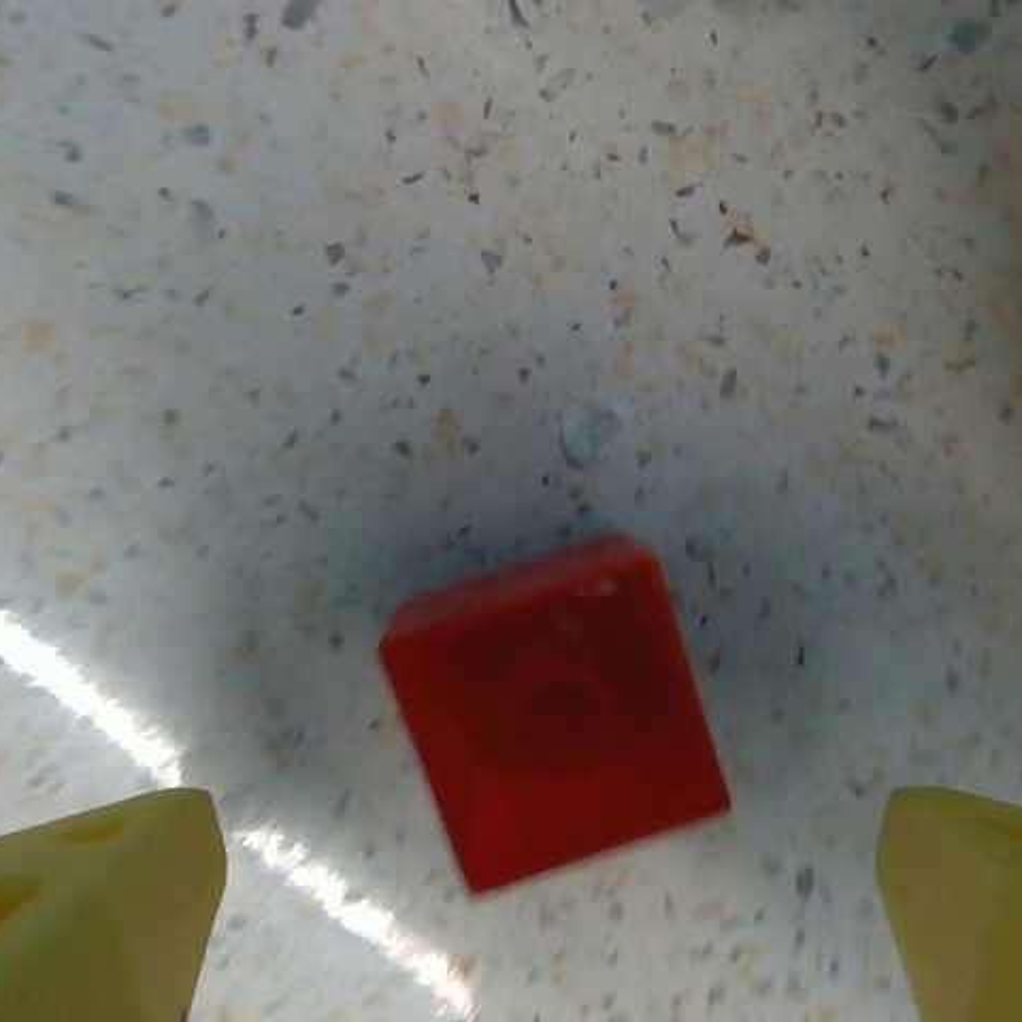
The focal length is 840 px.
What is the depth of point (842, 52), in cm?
10.6
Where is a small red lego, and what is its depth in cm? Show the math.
Location: (554, 735)
Edges: (421, 755), (687, 666)
Apparent size = √((687 − 421)² + (755 − 666)²) = 280 px
Actual size ≈ 3.1 cm
Depth = focal length × actual size / apparent size = 840 × 3.1 / 280 = 9.3 cm
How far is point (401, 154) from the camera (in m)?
0.105
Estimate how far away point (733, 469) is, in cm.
11.3
